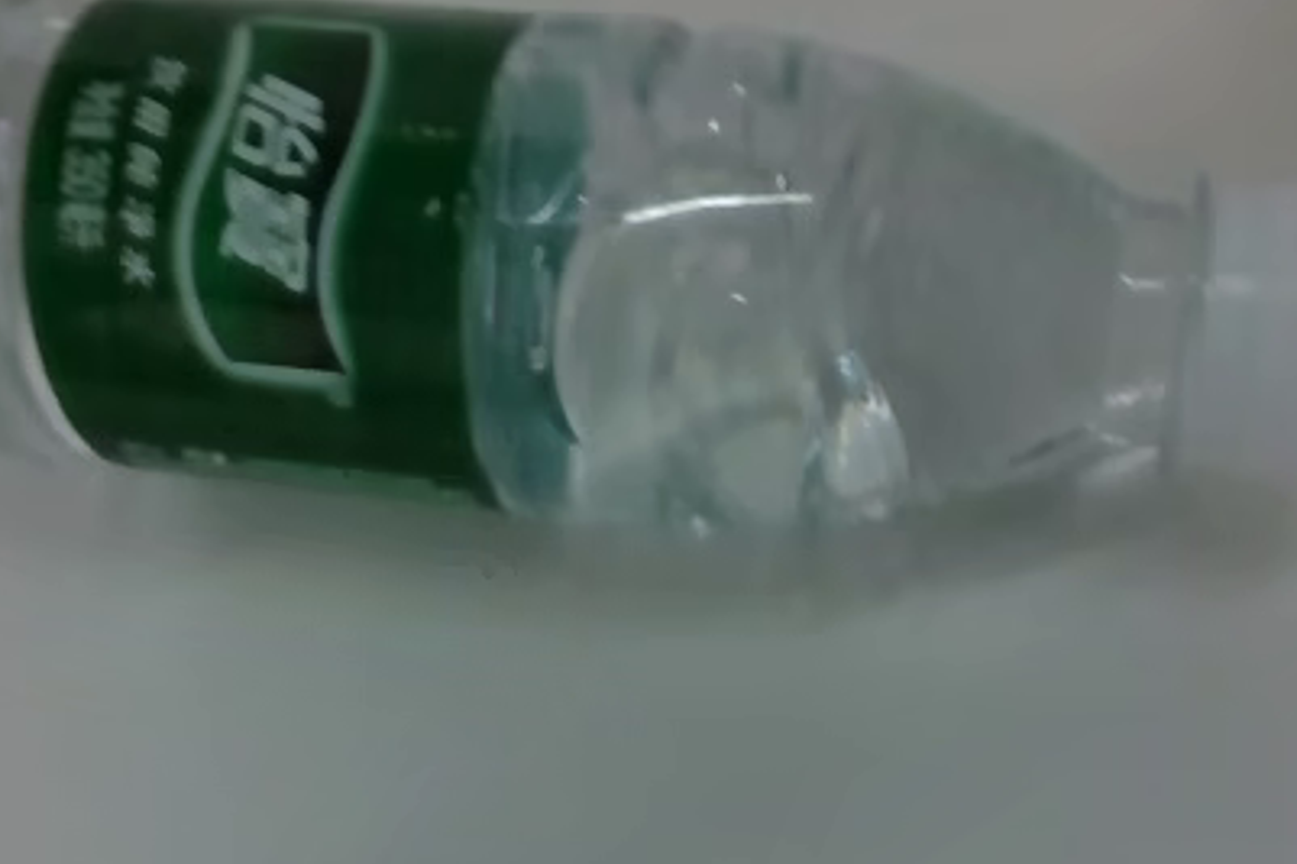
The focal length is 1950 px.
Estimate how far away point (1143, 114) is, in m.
0.282
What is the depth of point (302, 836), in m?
0.250
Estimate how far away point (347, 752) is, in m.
0.255
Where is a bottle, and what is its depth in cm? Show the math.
Position in the image: (557, 266)
Edge pixels: (576, 522), (615, 22)
Size in pixels = sqrt((615 - 576)**2 + (522 - 22)**2) = 502 px
Actual size ~ 5.7 cm
Depth = focal length * actual size / size in pixels = 1950 * 5.7 / 502 = 22.1 cm
